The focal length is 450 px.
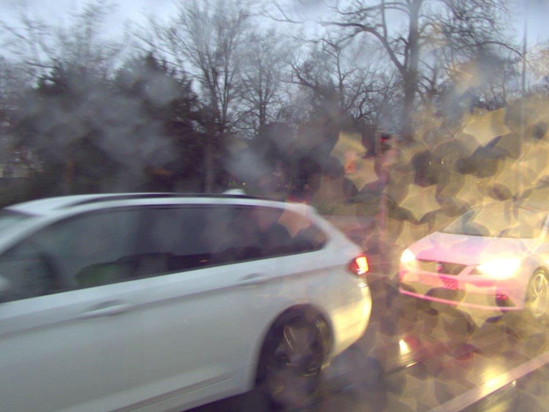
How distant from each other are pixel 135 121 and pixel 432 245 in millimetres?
26510

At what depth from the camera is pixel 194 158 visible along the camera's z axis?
28.2 meters

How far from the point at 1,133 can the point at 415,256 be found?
65.8m

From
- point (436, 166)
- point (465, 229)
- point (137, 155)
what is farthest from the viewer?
point (436, 166)

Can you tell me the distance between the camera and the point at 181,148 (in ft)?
82.1

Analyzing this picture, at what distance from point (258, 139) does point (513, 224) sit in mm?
41240

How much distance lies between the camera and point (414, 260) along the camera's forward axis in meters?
6.41

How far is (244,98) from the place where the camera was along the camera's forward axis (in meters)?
19.9

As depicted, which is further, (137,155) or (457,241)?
(137,155)

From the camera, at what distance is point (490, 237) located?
20.2 ft

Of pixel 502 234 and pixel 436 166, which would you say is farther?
pixel 436 166

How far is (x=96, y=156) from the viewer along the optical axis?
91.1 feet

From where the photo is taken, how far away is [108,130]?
24.1 meters

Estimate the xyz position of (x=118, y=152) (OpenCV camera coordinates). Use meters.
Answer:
(-9.15, -3.02, 26.31)

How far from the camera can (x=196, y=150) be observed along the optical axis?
28.9 m

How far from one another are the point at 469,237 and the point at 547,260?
93 centimetres

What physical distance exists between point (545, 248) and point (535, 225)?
1.26 meters

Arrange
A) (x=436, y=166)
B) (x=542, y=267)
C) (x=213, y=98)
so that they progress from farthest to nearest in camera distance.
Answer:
1. (x=436, y=166)
2. (x=213, y=98)
3. (x=542, y=267)

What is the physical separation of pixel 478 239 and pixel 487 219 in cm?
193

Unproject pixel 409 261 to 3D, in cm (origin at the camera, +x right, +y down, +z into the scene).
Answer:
(189, 74, 644)

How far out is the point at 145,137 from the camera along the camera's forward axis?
28363 mm

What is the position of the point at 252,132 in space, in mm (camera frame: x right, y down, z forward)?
(-2305, -7432, 47320)

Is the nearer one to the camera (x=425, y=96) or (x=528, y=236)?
(x=528, y=236)
